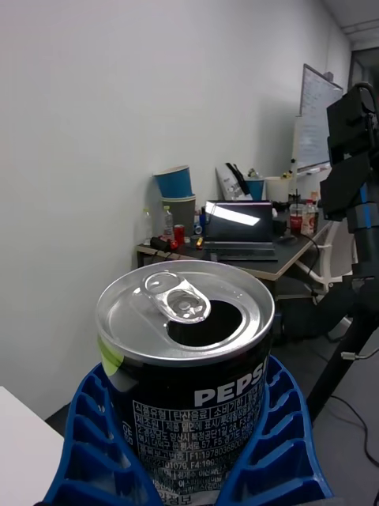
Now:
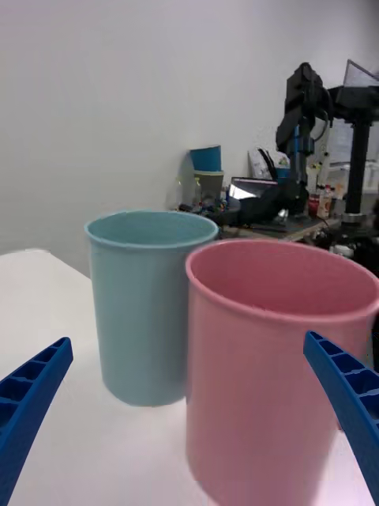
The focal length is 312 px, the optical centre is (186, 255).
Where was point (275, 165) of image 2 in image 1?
[245, 178]
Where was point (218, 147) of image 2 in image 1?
[186, 169]
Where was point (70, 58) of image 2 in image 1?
out of view
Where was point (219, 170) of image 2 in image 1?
[190, 194]
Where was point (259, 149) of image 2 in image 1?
[227, 164]
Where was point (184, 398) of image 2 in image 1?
out of view
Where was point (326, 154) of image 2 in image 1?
[293, 161]
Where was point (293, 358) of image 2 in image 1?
out of view
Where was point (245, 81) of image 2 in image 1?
[205, 92]
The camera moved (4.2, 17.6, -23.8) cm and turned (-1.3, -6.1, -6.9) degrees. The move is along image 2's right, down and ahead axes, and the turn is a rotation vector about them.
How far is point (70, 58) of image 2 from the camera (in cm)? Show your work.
In image 1: out of view, so can't triangulate
Depth ≈ 131.8 cm
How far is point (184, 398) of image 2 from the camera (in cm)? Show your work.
In image 1: out of view, so can't triangulate
Depth ≈ 41.3 cm
